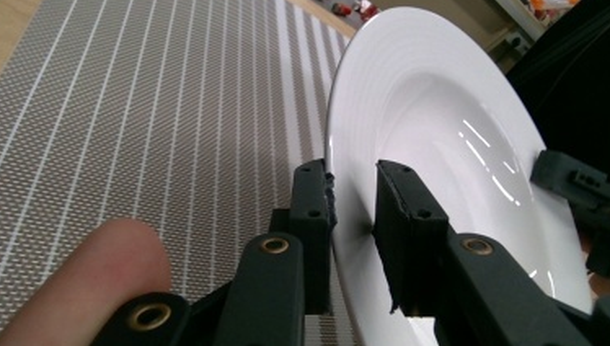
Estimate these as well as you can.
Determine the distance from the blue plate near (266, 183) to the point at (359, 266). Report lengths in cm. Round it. not in frame
i need the depth for the plate near (433, 139)
Report lengths in cm. Round it. 19 cm
